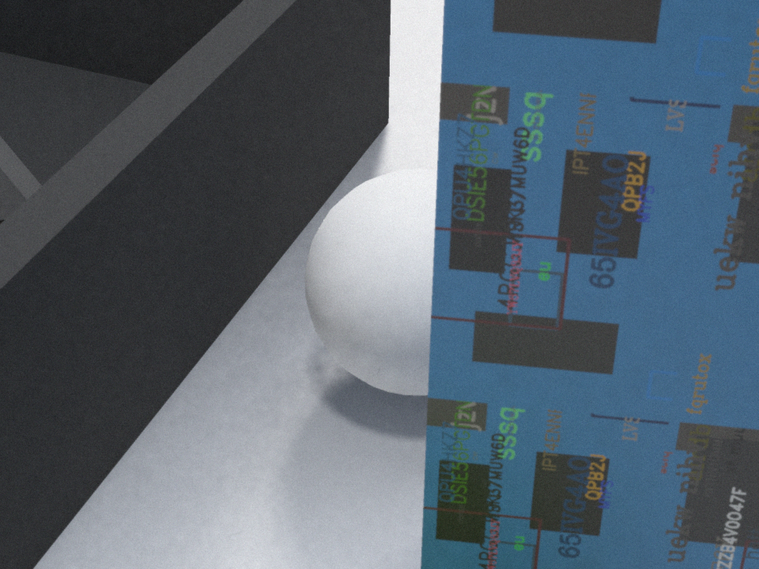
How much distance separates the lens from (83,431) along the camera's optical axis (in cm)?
35.6

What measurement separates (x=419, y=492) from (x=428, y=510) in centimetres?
10.6

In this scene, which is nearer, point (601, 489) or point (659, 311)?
point (659, 311)

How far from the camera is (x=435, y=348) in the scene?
9.58 inches

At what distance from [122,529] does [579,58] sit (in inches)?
7.58

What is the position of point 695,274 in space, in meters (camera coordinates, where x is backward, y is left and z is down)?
(-0.229, -0.047, -0.001)

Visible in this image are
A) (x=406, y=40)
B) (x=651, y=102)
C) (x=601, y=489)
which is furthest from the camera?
(x=406, y=40)

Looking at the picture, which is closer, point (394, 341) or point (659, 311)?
point (659, 311)

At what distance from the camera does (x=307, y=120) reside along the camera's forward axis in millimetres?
442

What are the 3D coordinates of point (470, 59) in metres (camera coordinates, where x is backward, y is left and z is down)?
(-0.213, -0.012, -0.031)

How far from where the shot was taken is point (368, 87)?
0.484 metres

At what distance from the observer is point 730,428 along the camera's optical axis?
24.5cm

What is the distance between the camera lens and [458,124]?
0.219 meters

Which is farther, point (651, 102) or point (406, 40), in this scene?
point (406, 40)

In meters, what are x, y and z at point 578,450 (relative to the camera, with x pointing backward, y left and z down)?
(-0.252, -0.032, 0.027)

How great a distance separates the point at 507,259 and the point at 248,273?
20.3cm

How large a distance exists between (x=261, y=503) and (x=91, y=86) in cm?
20.7

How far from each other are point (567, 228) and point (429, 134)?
0.281 m

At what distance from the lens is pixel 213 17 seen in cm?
49.8

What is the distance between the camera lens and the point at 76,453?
1.165ft

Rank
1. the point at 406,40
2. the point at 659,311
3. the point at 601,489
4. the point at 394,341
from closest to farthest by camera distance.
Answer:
the point at 659,311
the point at 601,489
the point at 394,341
the point at 406,40

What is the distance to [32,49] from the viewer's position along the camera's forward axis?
534 millimetres

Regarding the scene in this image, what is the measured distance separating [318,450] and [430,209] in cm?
6.6
